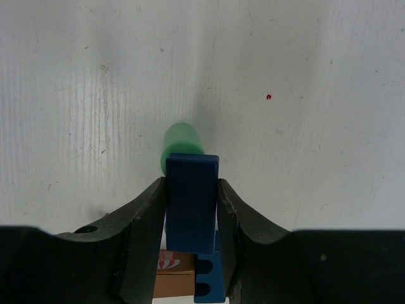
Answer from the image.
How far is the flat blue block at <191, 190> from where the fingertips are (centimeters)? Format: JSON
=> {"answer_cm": 1.0}
